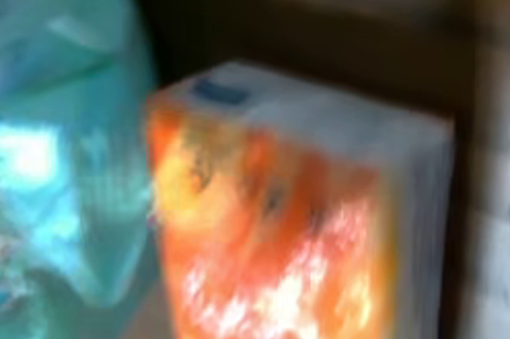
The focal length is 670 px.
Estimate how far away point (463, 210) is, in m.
0.124
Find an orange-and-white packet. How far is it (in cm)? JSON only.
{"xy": [299, 169], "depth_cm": 10.3}
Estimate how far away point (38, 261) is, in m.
0.138
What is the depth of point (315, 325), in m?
0.111
